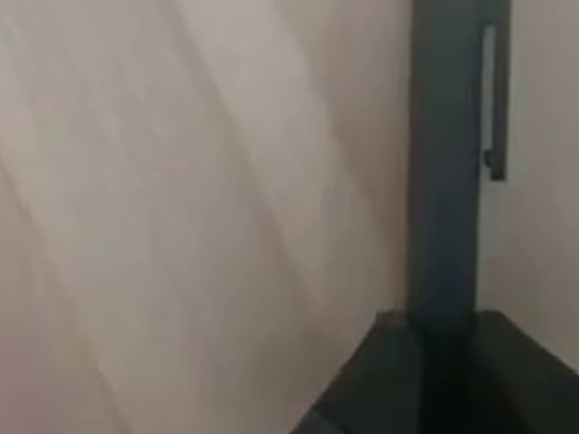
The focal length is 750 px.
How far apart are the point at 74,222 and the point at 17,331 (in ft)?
0.06

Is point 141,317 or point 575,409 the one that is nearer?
point 575,409

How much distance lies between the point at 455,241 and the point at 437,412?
23 millimetres

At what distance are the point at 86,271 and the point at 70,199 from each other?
0.033 ft

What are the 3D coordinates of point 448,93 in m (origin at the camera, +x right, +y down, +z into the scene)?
(0.021, -0.016, 0.096)

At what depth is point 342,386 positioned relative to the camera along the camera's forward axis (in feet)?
0.26

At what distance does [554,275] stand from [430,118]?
2.8cm

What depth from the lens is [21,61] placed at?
10.5 centimetres

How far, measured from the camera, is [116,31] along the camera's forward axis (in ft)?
0.34

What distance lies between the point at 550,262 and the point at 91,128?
0.07 m

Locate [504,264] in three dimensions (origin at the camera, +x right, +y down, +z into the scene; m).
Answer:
(0.030, 0.007, 0.101)

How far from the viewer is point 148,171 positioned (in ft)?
0.34

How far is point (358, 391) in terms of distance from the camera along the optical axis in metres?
0.08

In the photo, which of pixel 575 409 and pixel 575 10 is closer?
pixel 575 409

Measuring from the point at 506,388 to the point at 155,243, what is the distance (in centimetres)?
5.2

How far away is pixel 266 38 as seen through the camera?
0.10 m

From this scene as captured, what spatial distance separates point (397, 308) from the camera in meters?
0.10

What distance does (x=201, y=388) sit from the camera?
105mm

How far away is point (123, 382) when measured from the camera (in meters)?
0.11

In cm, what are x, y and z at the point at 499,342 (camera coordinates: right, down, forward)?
(2.6, 1.5, 8.9)

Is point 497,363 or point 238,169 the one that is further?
point 238,169
